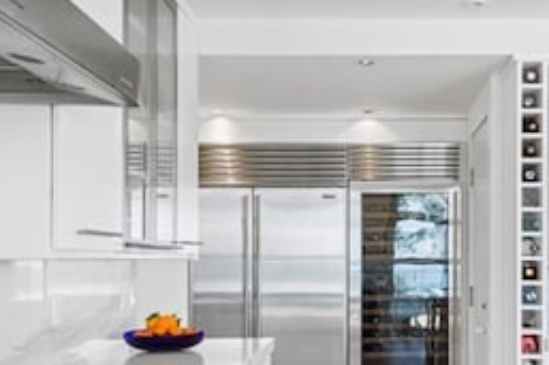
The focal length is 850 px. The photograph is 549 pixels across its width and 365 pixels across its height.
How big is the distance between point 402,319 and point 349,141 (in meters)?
1.30

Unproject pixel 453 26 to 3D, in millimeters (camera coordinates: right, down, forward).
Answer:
(922, -794, 4370)

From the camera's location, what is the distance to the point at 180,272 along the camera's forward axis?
14.6ft

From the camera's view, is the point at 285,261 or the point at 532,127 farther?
the point at 285,261

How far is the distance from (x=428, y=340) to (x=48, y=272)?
3.53 m

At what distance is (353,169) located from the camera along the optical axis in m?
6.02

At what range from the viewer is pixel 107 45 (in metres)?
2.07

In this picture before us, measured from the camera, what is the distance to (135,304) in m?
3.85

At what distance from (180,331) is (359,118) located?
306cm

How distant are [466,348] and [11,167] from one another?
3.94m

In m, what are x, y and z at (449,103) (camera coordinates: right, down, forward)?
(1.17, -0.52, 5.63)

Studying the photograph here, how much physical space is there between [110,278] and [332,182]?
8.90ft

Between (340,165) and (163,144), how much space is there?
2635 mm

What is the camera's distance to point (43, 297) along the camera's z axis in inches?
113

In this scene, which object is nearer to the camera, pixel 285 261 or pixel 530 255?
pixel 530 255

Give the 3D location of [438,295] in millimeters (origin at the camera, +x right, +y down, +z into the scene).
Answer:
(1151, 790, 5842)

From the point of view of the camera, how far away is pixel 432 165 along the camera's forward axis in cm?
592

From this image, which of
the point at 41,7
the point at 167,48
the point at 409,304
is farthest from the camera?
the point at 409,304

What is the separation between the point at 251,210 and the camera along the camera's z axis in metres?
6.01

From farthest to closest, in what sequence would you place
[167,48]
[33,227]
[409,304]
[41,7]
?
1. [409,304]
2. [167,48]
3. [33,227]
4. [41,7]

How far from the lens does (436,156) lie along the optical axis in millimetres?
5926

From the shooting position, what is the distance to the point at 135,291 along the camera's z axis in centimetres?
387

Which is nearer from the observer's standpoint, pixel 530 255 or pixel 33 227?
pixel 33 227
